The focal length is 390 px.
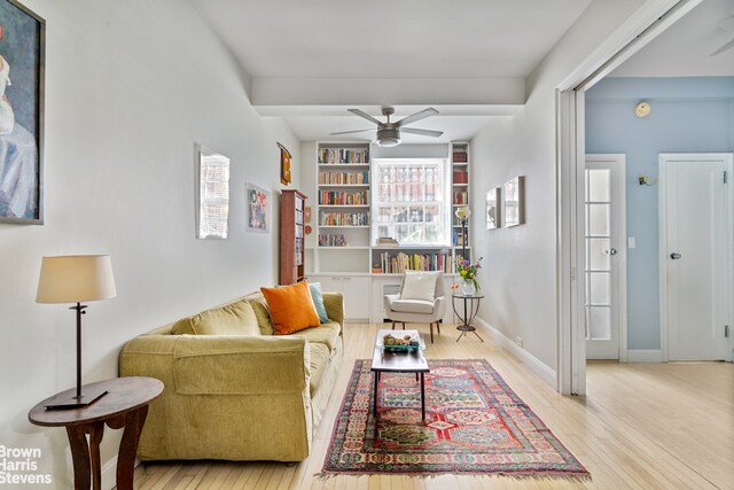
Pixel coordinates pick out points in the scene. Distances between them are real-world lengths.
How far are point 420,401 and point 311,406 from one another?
1.04 m

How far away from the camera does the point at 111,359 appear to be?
1.94 metres

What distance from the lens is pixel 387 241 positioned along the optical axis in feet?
20.5

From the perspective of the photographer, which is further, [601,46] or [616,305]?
[616,305]

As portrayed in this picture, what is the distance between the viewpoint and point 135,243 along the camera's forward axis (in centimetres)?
212

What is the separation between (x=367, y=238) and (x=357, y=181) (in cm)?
93

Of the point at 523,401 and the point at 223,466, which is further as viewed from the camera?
the point at 523,401

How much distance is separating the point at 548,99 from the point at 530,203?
0.95 meters

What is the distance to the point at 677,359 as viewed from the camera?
394cm

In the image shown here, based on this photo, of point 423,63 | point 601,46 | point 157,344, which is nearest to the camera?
point 157,344

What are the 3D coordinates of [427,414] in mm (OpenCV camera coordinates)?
(418, 1178, 2705)

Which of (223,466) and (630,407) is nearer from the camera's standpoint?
(223,466)

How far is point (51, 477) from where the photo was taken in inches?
61.6

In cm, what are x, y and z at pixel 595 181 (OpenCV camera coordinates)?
(234, -65, 399)

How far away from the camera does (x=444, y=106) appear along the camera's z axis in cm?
398

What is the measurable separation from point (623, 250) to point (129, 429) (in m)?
4.33

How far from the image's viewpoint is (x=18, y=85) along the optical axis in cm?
143

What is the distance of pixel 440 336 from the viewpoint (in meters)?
5.11

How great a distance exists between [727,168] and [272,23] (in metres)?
4.55

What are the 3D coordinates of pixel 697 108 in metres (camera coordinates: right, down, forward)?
(3.38, -1.39, 3.98)

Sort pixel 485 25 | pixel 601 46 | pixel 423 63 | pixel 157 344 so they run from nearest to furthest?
pixel 157 344
pixel 601 46
pixel 485 25
pixel 423 63

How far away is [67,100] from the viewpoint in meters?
1.67

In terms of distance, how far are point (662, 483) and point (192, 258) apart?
301 centimetres
